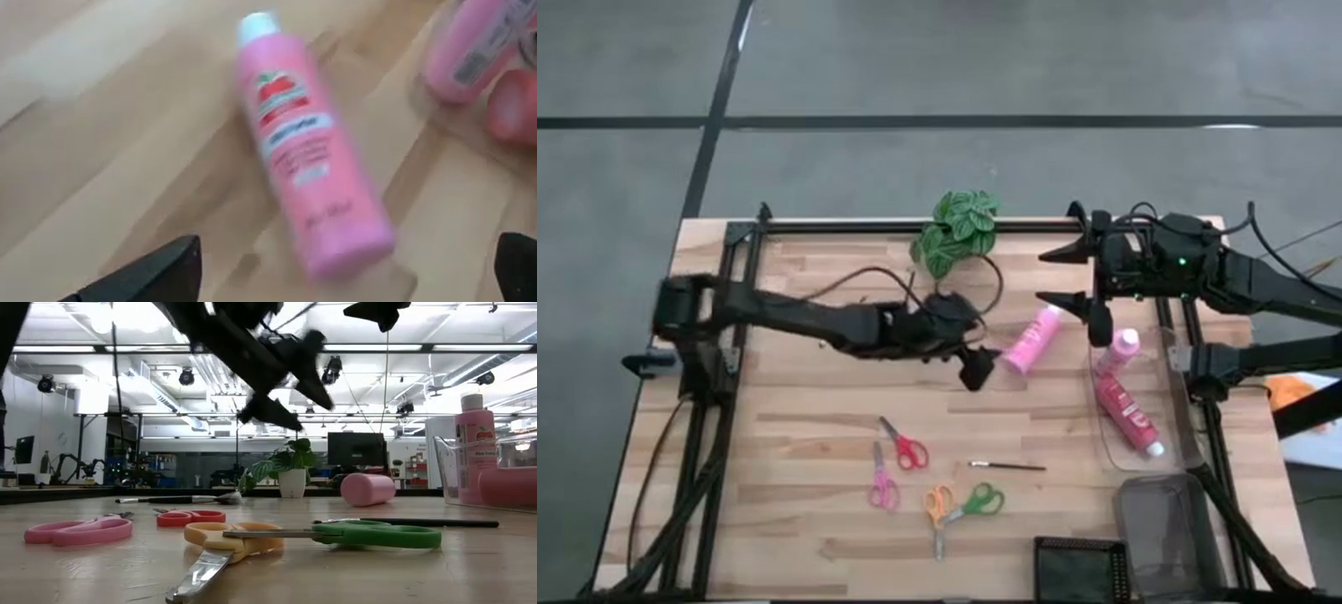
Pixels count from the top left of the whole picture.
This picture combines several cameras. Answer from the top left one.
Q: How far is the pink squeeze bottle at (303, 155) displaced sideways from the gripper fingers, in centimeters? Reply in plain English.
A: Measured left/right from the fingertips, the pink squeeze bottle at (303, 155) sits 1.2 cm to the left.
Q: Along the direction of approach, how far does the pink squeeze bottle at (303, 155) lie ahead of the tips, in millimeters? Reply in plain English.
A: Only counting the approach direction, the pink squeeze bottle at (303, 155) is forward of the fingertip plane by 121 mm.
